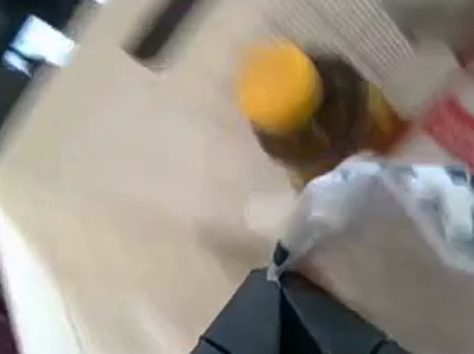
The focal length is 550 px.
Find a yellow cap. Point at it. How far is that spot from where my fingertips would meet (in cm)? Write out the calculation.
Where the fingertips would meet: pixel (290, 285), depth ≈ 10.9 cm
Yellow cap: pixel (280, 95), depth ≈ 30.1 cm
Forward = object depth − fingertip depth = 30.1 − 10.9 = 19.2 cm
Right of the fingertips ≈ 1.4 cm
Down from the fingertips ≈ -7.2 cm
Total distance = √(forward² + right² + down²) = √(19.2² + 1.4² + (-7.2)²) = 20.6 cm
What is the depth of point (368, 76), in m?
0.358
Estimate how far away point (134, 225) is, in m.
0.359
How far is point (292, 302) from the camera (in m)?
0.088
